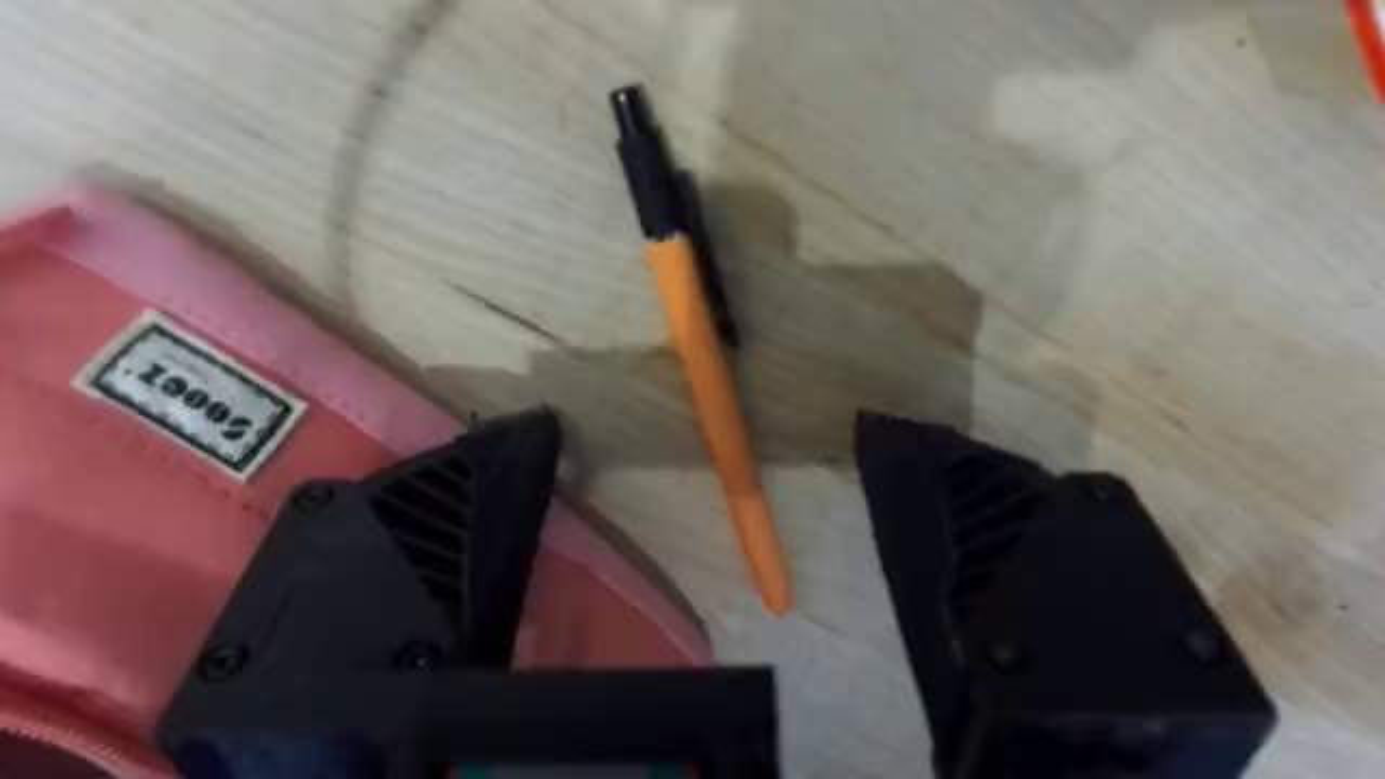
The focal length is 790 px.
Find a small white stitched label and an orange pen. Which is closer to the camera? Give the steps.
Small white stitched label: at (187, 390), depth: about 16.0 cm
Orange pen: at (697, 351), depth: about 18.8 cm
Compare the depths: 16.0 < 18.8
Answer: small white stitched label
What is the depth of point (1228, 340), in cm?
19.5
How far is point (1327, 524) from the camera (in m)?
0.217
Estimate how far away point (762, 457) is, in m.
0.210
